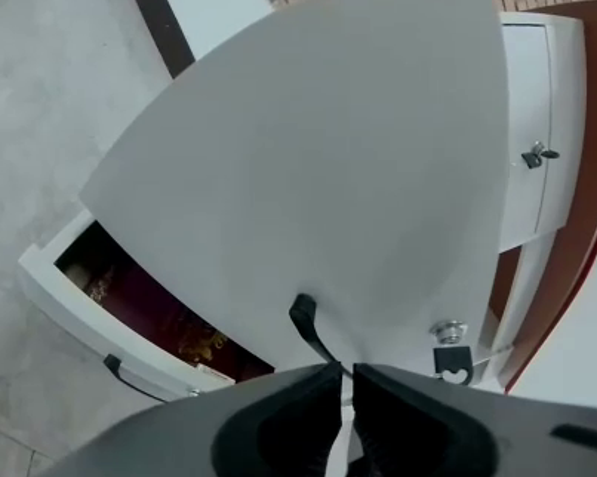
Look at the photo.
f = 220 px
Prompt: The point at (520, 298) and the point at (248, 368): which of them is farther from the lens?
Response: The point at (520, 298)

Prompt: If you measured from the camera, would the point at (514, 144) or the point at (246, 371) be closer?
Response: The point at (514, 144)

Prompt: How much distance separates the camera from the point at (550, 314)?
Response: 11.2 inches

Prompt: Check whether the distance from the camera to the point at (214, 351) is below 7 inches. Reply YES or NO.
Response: NO

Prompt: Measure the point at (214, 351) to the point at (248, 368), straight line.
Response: 2.2 inches

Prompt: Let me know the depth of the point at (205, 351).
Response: 10.4 inches

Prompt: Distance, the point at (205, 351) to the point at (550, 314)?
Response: 26.4 inches

